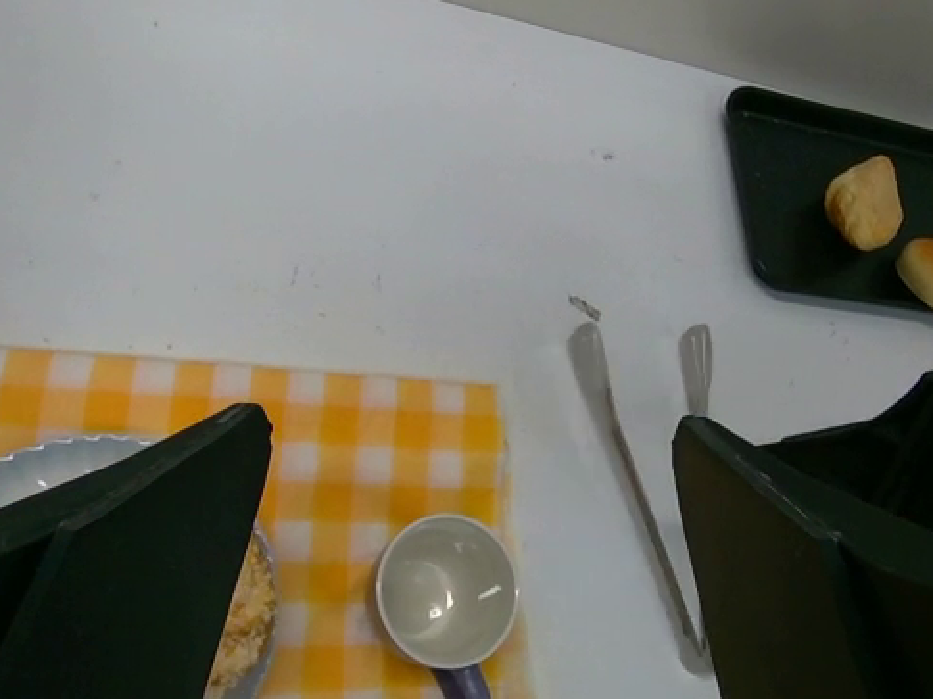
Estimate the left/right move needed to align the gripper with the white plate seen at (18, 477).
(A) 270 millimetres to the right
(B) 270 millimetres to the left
B

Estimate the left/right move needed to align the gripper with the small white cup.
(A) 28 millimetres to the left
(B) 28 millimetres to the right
A

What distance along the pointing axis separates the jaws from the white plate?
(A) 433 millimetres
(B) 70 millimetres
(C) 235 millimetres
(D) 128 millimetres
D

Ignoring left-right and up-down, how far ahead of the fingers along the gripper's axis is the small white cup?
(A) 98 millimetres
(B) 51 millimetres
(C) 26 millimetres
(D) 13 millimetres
A

